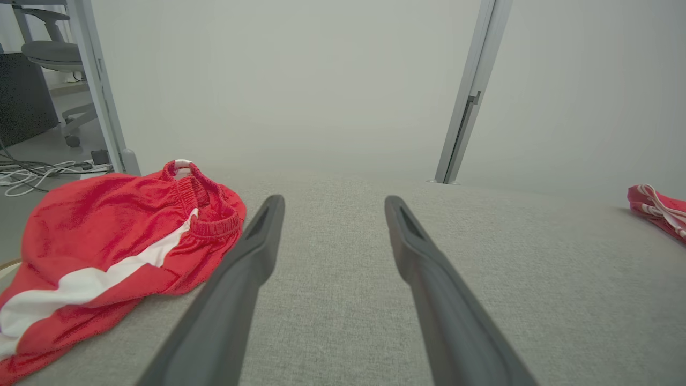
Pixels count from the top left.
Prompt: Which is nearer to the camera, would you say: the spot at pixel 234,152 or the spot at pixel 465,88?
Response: the spot at pixel 465,88

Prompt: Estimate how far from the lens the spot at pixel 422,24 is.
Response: approximately 61.3 centimeters

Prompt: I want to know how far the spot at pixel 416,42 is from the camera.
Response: approximately 63.1 centimeters

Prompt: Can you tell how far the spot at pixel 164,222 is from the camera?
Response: approximately 28.5 centimeters

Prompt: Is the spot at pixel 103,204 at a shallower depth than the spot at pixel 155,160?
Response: yes

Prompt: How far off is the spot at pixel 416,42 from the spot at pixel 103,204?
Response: approximately 67.3 centimeters

